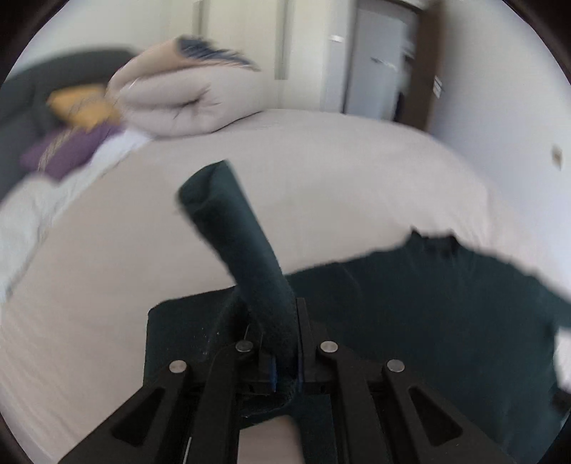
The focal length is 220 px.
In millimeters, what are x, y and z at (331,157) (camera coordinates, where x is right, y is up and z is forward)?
(117, 233, 531)

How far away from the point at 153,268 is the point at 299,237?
0.20m

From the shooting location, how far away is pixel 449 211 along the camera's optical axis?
0.38 metres

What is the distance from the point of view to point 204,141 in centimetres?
62.6

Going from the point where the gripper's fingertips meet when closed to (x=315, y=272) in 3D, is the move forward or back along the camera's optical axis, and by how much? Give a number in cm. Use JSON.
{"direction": "forward", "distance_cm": 10.3}

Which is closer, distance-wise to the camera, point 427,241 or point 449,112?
point 427,241

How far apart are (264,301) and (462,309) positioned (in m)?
0.26

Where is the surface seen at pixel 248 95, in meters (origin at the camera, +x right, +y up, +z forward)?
(-0.164, 0.656, 0.780)

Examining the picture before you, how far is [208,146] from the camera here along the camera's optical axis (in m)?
0.59

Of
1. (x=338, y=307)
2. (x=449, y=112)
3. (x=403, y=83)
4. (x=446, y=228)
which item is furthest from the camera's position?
(x=403, y=83)

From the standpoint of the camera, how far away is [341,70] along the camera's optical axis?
1.71m

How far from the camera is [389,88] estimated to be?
2.50 meters

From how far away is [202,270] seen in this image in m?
0.24

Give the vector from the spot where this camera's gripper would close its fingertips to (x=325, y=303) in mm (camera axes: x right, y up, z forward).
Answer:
(38, -20, 73)

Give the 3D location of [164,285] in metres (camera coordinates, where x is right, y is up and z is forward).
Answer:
(-0.142, -0.045, 0.224)

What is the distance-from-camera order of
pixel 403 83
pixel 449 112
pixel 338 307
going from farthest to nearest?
pixel 403 83, pixel 449 112, pixel 338 307

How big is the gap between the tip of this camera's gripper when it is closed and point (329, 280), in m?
0.10

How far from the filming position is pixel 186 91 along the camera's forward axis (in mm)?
615

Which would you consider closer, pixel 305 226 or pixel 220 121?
pixel 305 226

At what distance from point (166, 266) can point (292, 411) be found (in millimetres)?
218

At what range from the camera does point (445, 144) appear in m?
1.53

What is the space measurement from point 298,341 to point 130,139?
96.4 centimetres

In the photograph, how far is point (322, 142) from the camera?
62.5 centimetres

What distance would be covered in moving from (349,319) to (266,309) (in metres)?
0.15

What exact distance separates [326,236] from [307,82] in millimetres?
2147

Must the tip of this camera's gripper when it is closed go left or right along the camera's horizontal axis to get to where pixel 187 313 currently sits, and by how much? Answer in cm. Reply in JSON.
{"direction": "left", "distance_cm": 8.2}

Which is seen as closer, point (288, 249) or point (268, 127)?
point (288, 249)
